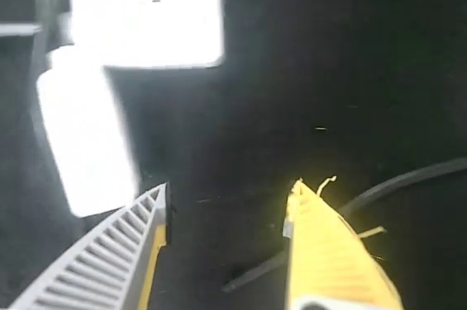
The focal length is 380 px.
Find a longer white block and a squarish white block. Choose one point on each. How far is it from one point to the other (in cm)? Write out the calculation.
Longer white block: pixel (85, 141), depth ≈ 12.3 cm
Squarish white block: pixel (148, 19), depth ≈ 12.6 cm
Difference in the image plane ≈ 4.6 cm
Depth difference = 12.6 - 12.3 = 0.3 cm
Distance = √(difference in the image plane² + depth difference²) = √(4.6² + 0.3²) = 4.6 cm
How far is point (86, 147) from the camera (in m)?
0.123
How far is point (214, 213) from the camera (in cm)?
15.4
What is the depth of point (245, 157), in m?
0.152
